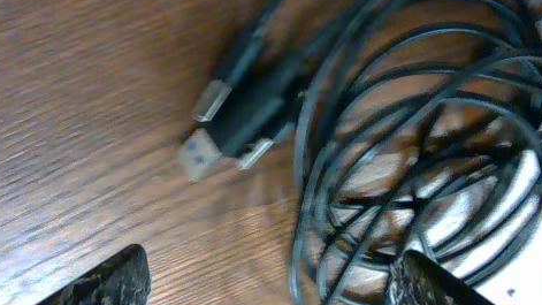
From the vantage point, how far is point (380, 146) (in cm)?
13.2

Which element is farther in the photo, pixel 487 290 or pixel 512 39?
pixel 487 290

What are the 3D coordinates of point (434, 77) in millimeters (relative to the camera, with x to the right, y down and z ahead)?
(60, -28, 134)

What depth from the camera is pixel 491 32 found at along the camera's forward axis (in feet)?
0.42

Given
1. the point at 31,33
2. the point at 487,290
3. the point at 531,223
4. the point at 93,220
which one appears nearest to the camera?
the point at 31,33

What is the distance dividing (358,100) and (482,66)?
0.04 meters

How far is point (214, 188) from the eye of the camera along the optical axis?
0.428 ft

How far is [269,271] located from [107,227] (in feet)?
0.20

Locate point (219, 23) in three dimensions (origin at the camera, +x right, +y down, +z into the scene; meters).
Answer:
(-0.016, -0.039, 0.112)

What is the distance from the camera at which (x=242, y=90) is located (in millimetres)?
115

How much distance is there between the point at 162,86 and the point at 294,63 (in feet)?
0.14

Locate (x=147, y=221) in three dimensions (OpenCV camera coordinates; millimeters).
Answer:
(-42, 23, 129)

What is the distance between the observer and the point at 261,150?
0.400ft

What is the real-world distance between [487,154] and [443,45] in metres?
0.05

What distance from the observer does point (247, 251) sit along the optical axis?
0.14 meters

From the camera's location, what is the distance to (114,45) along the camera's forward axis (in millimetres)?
108

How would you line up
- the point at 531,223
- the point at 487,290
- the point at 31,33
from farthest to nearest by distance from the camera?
the point at 487,290, the point at 531,223, the point at 31,33

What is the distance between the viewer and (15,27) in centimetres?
10.1

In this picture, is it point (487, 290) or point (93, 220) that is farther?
point (487, 290)

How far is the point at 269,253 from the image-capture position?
145 mm

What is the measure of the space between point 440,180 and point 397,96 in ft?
0.14

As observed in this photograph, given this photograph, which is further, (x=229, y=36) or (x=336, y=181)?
(x=336, y=181)

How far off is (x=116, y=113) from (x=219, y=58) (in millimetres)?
35
